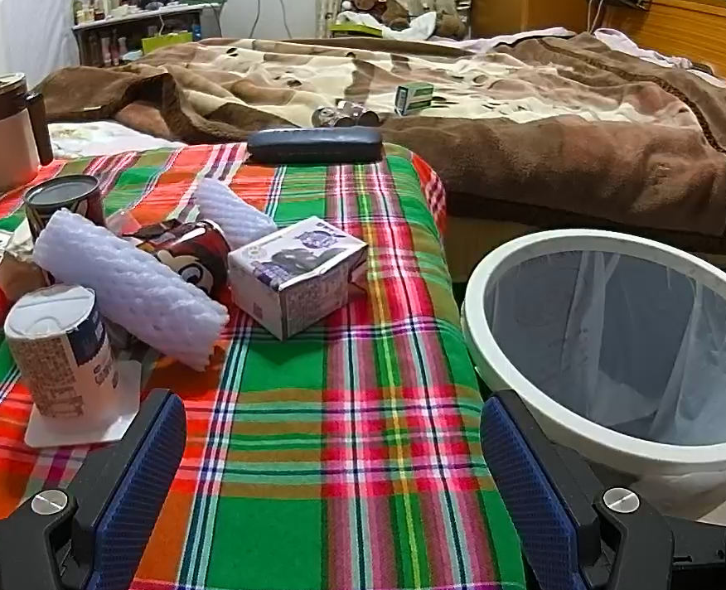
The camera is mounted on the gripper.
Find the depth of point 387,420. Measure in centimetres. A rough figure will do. Point 387,420 sits about 24cm away.
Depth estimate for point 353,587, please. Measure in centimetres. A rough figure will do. Estimated at 16cm.
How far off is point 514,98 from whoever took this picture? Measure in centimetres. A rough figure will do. The camera is 113cm from point 514,98.
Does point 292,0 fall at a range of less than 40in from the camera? No.
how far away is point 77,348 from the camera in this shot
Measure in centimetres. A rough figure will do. The camera is 20cm from point 77,348.
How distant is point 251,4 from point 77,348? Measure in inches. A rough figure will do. Roughly 113in in a straight line.
